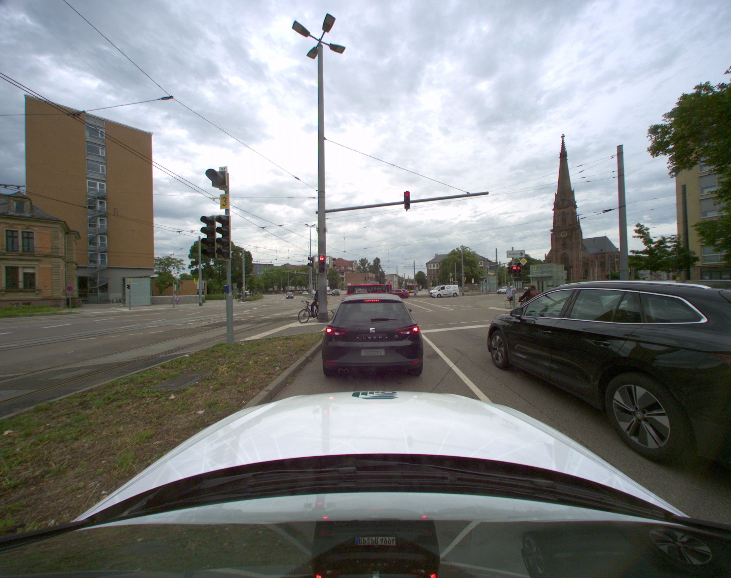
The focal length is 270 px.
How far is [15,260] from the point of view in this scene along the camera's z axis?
3126 centimetres

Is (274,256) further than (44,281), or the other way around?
(44,281)

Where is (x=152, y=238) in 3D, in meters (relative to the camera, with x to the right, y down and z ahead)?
(-49.56, -11.01, 62.09)

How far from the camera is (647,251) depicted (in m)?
20.0

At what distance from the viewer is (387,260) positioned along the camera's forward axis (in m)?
38.6

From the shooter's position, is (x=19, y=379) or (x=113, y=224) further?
(x=113, y=224)

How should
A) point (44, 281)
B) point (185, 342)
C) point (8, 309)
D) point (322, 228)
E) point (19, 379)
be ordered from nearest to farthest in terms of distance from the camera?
point (19, 379), point (185, 342), point (322, 228), point (8, 309), point (44, 281)

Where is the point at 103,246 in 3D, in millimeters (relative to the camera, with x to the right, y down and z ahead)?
(-55099, -8317, 56525)

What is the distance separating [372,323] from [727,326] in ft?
11.5

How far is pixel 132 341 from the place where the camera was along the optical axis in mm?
9387

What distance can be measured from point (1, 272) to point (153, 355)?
42.8 m

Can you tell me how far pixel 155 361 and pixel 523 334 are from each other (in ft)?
25.9

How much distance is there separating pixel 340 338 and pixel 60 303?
4770 centimetres

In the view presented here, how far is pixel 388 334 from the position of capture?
426 cm

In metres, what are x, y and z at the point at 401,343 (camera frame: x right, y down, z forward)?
(0.49, 0.88, 4.33)

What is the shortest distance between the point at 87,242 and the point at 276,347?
73306mm

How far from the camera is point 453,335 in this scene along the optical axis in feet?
29.4

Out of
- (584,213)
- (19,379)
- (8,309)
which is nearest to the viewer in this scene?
(19,379)

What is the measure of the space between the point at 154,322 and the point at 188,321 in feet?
6.96

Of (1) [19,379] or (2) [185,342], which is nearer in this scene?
(1) [19,379]

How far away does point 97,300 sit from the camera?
54165 millimetres

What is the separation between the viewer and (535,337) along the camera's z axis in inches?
156

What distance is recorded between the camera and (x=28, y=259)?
31916 millimetres
